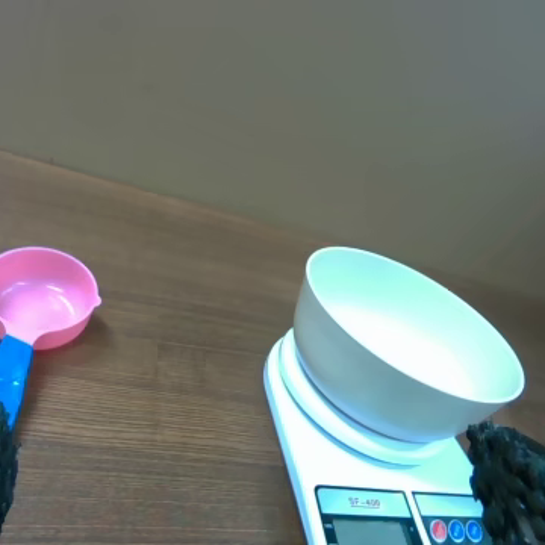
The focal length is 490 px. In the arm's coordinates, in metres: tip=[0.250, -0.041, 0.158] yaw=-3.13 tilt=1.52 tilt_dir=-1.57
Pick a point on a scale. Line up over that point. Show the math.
Scale: pixel (383, 494)
Where the gripper would land: below the image
Offset right in the image ≈ 0.143 m
Offset up in the image ≈ 0.132 m
Image right, in the arm's axes = (cos(yaw), sin(yaw)) = (cos(-3.13), sin(-3.13)) = (-1.000, -0.012)
Image up, in the arm's axes = (-sin(yaw), cos(yaw)) = (0.012, -1.000)
Move = offset right · image right + offset up · image up = 0.143 · (-1.000, -0.012) + 0.132 · (0.012, -1.000) = (-0.141, -0.134) m
New position = tip + move = (0.250, -0.041) + (-0.141, -0.134) = (0.109, -0.175) m
Distance to move = √((-0.141)² + (-0.134)²) = 0.195 m
Lined up already (within 0.02 m)? 0.195 ≥ 0.02, so no
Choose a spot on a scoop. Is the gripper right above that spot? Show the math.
Scoop: pixel (40, 300)
Where the gripper would land: below the image
Offset right in the image ≈ -0.104 m
Offset up in the image ≈ 0.227 m
Image right, in the arm's axes = (cos(yaw), sin(yaw)) = (cos(-3.13), sin(-3.13)) = (-1.000, -0.012)
Image up, in the arm's axes = (-sin(yaw), cos(yaw)) = (0.012, -1.000)
Move = offset right · image right + offset up · image up = -0.104 · (-1.000, -0.012) + 0.227 · (0.012, -1.000) = (0.107, -0.226) m
New position = tip + move = (0.250, -0.041) + (0.107, -0.226) = (0.357, -0.267) m
Distance to move = √(0.107² + (-0.226)²) = 0.250 m
Lined up (within 0.02 m)? 0.250 ≥ 0.02, so no
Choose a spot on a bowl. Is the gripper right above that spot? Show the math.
Bowl: pixel (417, 326)
Where the gripper would land: below the image
Offset right in the image ≈ 0.185 m
Offset up in the image ≈ 0.275 m
Image right, in the arm's axes = (cos(yaw), sin(yaw)) = (cos(-3.13), sin(-3.13)) = (-1.000, -0.012)
Image up, in the arm's axes = (-sin(yaw), cos(yaw)) = (0.012, -1.000)
Move = offset right · image right + offset up · image up = 0.185 · (-1.000, -0.012) + 0.275 · (0.012, -1.000) = (-0.182, -0.277) m
New position = tip + move = (0.250, -0.041) + (-0.182, -0.277) = (0.068, -0.318) m
Distance to move = √((-0.182)² + (-0.277)²) = 0.331 m
Lined up (within 0.02 m)? 0.331 ≥ 0.02, so no
